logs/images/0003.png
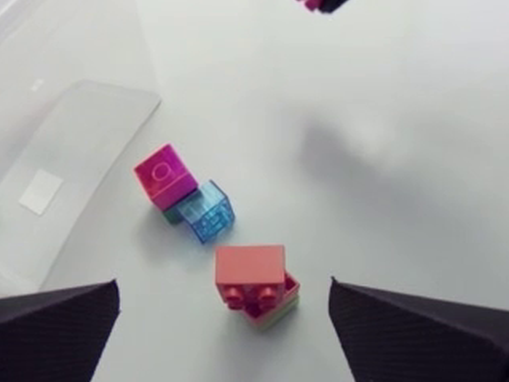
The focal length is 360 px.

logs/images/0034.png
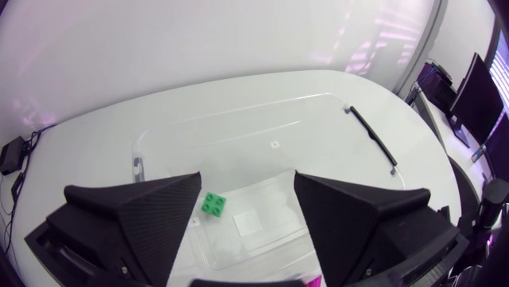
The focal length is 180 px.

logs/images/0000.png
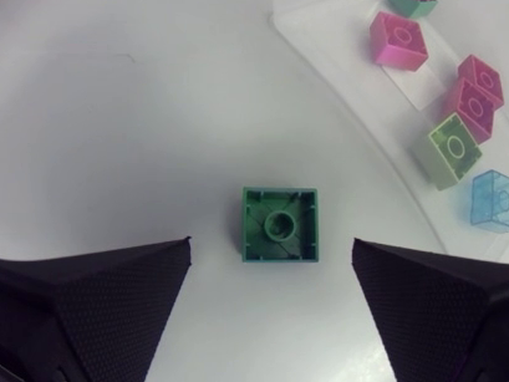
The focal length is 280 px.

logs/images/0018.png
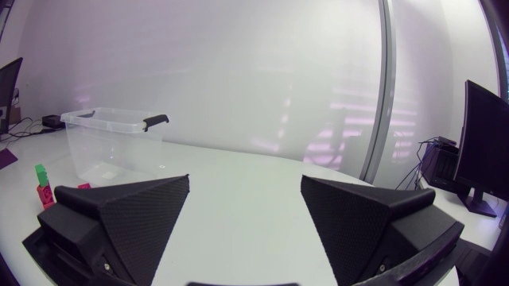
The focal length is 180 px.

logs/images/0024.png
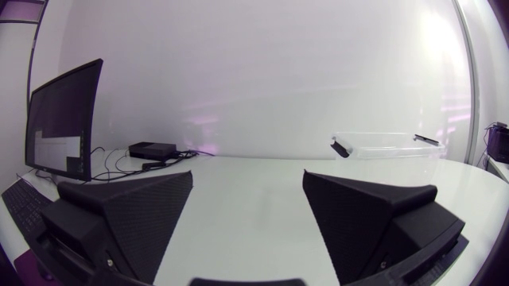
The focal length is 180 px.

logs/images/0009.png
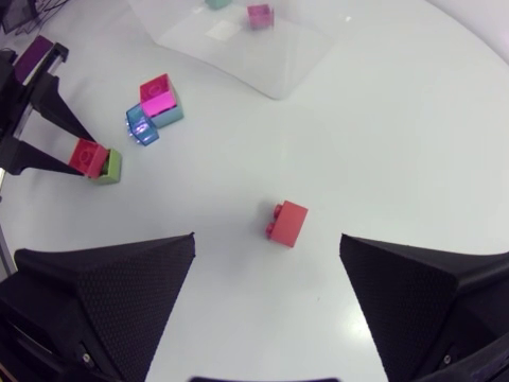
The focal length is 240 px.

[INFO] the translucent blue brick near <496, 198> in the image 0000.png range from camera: 120 mm
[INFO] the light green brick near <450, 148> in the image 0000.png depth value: 127 mm
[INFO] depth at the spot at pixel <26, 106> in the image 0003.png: 190 mm
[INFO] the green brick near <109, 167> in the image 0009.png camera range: 213 mm
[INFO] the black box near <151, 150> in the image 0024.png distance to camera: 747 mm
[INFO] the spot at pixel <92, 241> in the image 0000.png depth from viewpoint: 133 mm
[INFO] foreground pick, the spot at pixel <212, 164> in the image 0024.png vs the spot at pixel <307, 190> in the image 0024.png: the spot at pixel <307, 190> in the image 0024.png
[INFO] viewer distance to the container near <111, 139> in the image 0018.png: 292 mm
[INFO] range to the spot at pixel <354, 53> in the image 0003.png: 336 mm
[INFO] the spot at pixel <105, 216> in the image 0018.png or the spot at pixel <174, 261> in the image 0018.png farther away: the spot at pixel <174, 261> in the image 0018.png
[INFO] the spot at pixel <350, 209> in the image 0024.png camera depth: 62 mm
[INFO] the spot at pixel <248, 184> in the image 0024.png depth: 546 mm
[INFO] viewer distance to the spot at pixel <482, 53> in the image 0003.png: 322 mm
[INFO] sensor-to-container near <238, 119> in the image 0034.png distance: 210 mm
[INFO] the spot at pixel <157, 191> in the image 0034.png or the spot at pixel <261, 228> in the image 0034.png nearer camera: the spot at pixel <157, 191> in the image 0034.png
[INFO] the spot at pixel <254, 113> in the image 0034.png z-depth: 214 mm
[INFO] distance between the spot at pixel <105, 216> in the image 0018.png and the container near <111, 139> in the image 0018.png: 339 mm
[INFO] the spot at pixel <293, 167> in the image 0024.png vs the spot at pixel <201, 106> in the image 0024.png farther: the spot at pixel <201, 106> in the image 0024.png
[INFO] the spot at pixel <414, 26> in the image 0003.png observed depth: 351 mm
